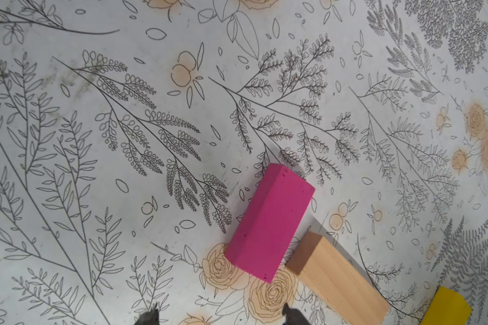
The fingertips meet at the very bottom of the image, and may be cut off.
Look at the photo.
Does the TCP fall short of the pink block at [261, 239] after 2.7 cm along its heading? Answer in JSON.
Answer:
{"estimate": true}
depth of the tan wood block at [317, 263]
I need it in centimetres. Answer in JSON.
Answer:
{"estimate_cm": 15.4}
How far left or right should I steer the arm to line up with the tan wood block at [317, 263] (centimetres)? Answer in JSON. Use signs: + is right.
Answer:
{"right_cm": 6.5}
